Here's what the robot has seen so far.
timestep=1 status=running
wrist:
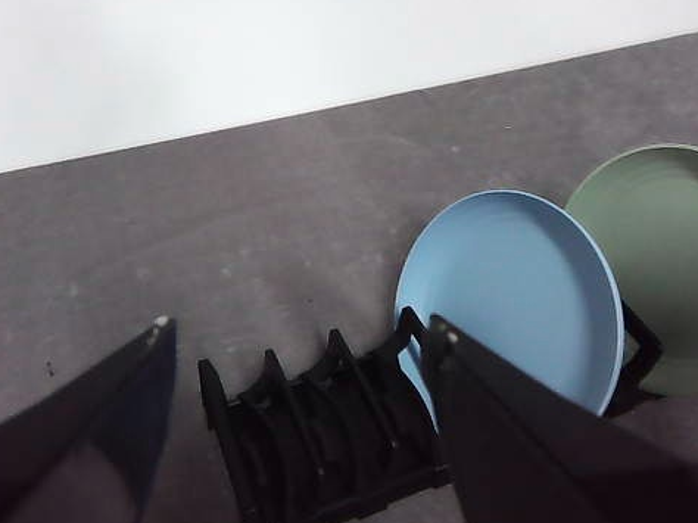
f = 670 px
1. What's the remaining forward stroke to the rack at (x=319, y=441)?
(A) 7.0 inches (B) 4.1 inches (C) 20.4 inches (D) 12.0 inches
D
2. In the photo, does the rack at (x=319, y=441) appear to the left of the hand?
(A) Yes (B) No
B
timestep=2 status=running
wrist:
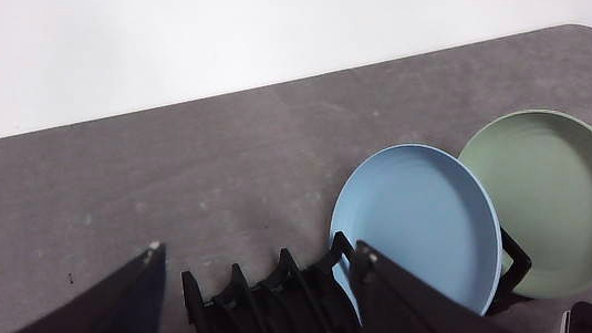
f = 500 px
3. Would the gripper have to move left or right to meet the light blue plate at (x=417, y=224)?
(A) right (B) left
A
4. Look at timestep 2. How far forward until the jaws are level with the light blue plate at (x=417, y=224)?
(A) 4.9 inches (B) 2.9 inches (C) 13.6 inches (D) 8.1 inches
C
